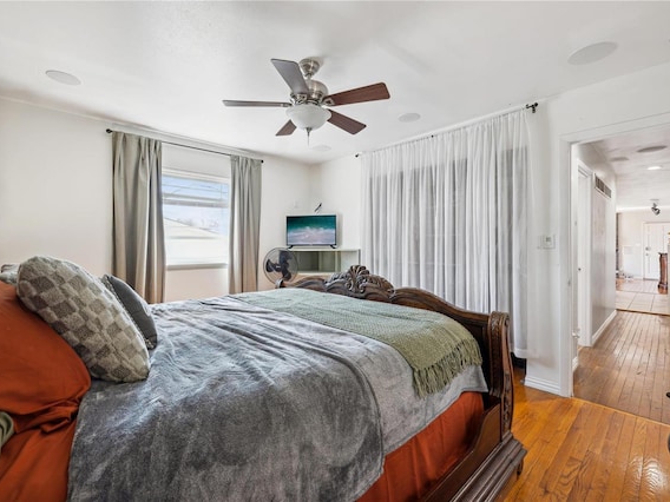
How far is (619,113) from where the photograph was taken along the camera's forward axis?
2412 mm

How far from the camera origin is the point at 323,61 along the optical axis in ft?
7.29

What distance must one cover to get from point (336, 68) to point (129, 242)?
9.21 ft

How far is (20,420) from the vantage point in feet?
2.34

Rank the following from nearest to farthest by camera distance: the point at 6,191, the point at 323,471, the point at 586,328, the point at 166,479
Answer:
the point at 166,479
the point at 323,471
the point at 6,191
the point at 586,328

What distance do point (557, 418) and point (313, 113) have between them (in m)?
2.76

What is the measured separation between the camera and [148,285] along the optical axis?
11.4 feet

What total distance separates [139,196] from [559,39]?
3.89 metres

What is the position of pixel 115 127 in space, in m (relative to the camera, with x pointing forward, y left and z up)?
(3.33, 2.35, 1.31)

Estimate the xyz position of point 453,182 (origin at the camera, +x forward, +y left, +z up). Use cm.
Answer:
(337, -126, 73)

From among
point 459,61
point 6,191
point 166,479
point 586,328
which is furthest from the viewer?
point 586,328

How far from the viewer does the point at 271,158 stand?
4696 mm

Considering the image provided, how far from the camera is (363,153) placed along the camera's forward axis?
14.2 ft

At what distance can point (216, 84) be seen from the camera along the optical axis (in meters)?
2.53

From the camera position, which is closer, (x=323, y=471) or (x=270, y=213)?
(x=323, y=471)

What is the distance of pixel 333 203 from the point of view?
16.0 ft

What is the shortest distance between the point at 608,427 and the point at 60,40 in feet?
14.4

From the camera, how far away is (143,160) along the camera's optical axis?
3475mm

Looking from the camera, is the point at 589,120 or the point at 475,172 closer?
the point at 589,120

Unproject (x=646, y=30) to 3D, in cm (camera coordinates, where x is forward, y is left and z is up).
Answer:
(189, -185, 131)

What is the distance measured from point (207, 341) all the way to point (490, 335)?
4.50 feet

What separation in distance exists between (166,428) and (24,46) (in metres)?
2.74

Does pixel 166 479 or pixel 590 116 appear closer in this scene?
pixel 166 479
